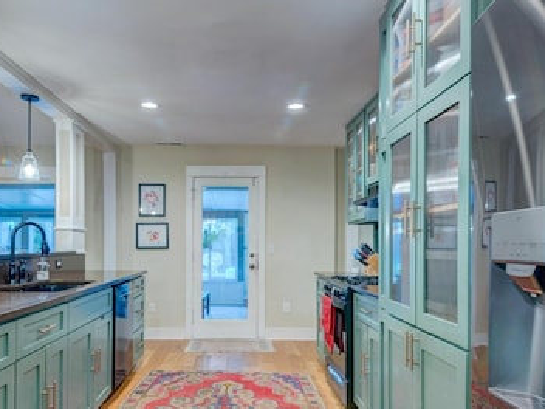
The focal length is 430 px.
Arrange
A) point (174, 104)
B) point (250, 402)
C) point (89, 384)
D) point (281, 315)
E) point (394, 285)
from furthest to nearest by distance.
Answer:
point (281, 315), point (174, 104), point (250, 402), point (89, 384), point (394, 285)

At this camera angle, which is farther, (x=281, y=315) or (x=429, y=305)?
(x=281, y=315)

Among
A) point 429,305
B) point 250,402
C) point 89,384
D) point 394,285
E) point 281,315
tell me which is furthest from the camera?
point 281,315

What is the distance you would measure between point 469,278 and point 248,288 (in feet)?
13.9

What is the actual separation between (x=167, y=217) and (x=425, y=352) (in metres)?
4.20

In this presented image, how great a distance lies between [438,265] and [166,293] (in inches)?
167

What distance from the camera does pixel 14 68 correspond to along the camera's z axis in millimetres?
2978

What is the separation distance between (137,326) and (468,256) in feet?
10.6

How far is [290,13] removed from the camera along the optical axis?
2.42 meters

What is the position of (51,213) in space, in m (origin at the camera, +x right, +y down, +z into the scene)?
(-3.86, 0.16, 7.21)

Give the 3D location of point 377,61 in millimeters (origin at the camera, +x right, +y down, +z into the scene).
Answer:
(676, -936, 3033)

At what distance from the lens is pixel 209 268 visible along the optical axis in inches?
213

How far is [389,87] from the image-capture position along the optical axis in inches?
89.4

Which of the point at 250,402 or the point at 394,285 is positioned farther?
the point at 250,402

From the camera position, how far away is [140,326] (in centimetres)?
397

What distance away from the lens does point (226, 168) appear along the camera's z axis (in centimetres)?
549

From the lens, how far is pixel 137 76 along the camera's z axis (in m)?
3.22

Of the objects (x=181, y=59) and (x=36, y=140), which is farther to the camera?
(x=36, y=140)

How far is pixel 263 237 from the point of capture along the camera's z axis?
5.45 m

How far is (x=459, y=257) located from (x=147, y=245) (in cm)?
448

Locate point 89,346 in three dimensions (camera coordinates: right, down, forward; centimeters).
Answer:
(-116, 89, 255)

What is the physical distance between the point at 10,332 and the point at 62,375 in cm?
61

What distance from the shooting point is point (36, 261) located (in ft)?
10.4
